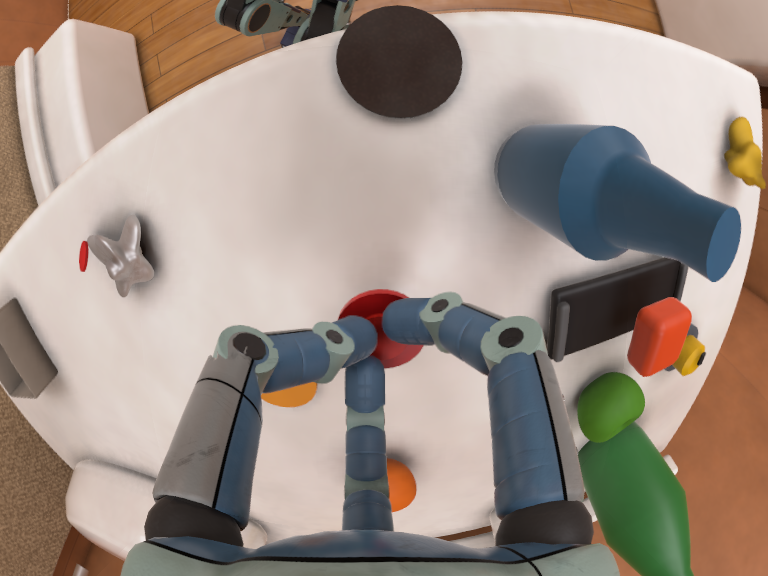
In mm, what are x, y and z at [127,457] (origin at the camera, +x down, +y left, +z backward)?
(249, 377, -298)

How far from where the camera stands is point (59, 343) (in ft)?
0.666

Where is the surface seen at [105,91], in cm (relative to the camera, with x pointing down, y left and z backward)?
(-59.6, 84.5, -53.2)

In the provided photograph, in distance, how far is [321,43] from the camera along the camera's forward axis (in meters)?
0.125

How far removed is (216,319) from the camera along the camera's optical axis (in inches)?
7.65

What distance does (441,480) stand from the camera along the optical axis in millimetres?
302

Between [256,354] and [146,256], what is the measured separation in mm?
166

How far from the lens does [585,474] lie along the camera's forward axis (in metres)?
0.279

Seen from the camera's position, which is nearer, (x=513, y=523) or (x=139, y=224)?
(x=513, y=523)

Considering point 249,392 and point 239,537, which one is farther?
point 249,392

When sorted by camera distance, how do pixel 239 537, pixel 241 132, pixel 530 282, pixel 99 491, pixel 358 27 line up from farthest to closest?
pixel 99 491 > pixel 530 282 > pixel 241 132 > pixel 358 27 > pixel 239 537

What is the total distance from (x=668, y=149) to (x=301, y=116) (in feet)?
0.839

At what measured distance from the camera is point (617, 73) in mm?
126

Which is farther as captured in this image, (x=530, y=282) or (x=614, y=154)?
(x=530, y=282)

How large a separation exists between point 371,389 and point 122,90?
3.898ft

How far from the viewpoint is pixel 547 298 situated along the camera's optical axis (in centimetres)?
19.8

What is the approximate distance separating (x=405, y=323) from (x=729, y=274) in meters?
0.404

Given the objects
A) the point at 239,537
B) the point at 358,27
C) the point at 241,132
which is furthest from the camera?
the point at 241,132

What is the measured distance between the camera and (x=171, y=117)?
0.435ft

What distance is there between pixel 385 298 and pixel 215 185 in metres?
0.118

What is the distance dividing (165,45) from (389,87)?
121.7 cm

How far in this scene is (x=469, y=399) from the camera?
238 mm

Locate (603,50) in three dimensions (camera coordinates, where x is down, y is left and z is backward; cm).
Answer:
(-14.9, -13.8, -11.9)
